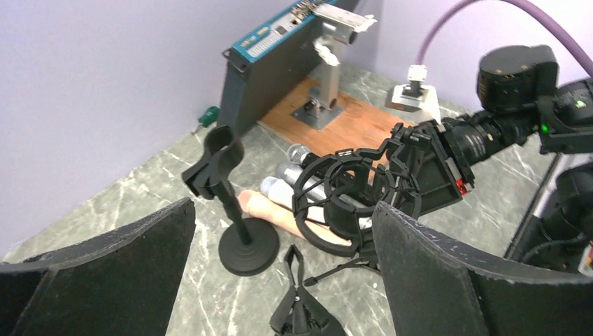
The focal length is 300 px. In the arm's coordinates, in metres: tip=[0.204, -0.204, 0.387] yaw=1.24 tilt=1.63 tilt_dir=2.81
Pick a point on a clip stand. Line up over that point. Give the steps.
Clip stand: at (249, 241)
Where the gripper would land: (303, 308)
Gap right in the image ≈ -0.106 m
Gap up in the image ≈ 0.179 m
Image right, in the arm's axes = (cos(yaw), sin(yaw)) = (cos(1.24), sin(1.24)) = (0.325, 0.946)
Image up, in the arm's axes = (-sin(yaw), cos(yaw)) = (-0.946, 0.325)
Move = gap right × image right + gap up × image up = -0.106 × (0.325, 0.946) + 0.179 × (-0.946, 0.325) = (-0.204, -0.042) m
Target = tip + move = (0.204, -0.204) + (-0.204, -0.042) = (0.000, -0.246) m
Distance to move = √((-0.204)² + (-0.042)²) = 0.208 m
Already lined up (within 0.02 m)? 0.208 ≥ 0.02, so no
